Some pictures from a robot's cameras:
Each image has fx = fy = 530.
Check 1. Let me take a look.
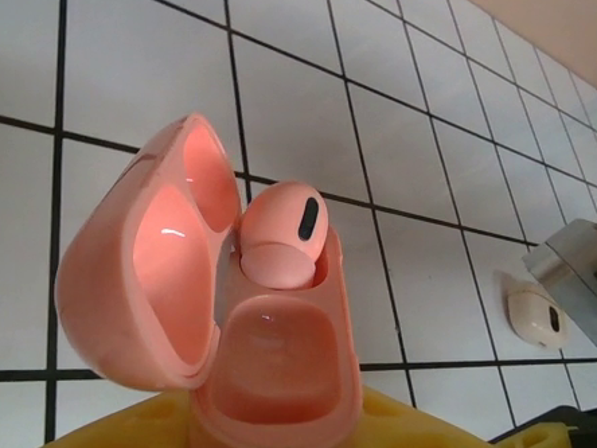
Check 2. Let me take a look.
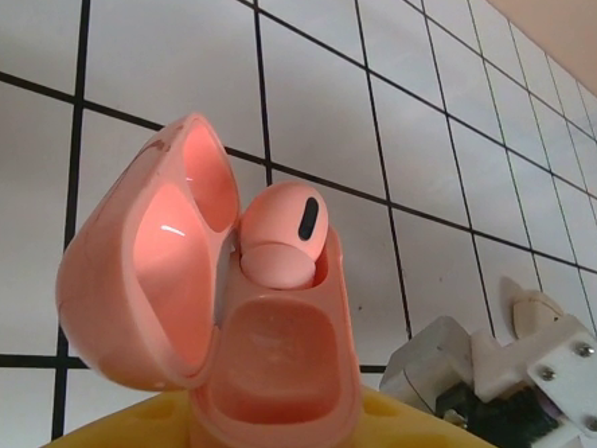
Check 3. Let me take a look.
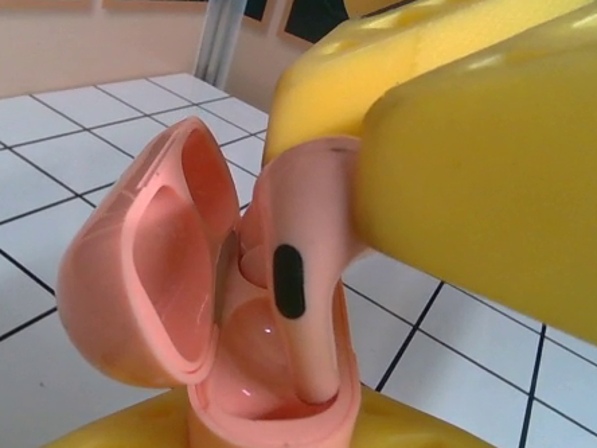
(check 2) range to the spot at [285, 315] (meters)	0.079
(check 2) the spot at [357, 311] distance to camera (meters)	0.284
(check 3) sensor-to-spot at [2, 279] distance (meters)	0.348
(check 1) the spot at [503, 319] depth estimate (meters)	0.404
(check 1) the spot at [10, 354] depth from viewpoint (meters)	0.175
